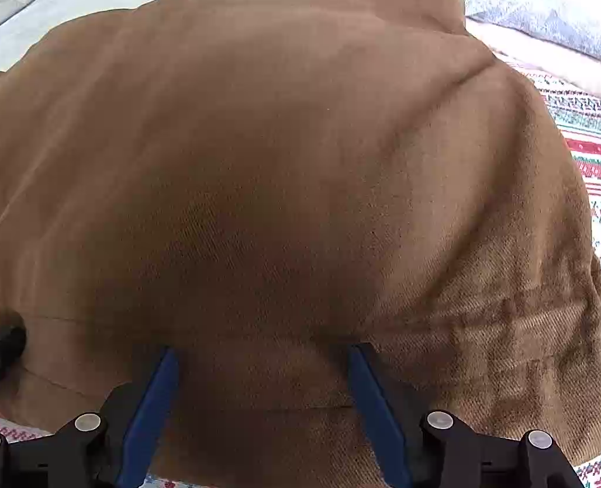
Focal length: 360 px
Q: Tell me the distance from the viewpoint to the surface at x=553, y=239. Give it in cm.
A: 13.3 cm
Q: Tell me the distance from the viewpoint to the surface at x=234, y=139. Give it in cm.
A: 16.1 cm
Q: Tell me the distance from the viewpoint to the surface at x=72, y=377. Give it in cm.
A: 12.0 cm
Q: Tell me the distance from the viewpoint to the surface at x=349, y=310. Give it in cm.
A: 13.0 cm
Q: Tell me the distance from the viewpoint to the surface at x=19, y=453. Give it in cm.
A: 5.4 cm
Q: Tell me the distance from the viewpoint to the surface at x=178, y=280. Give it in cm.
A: 13.5 cm
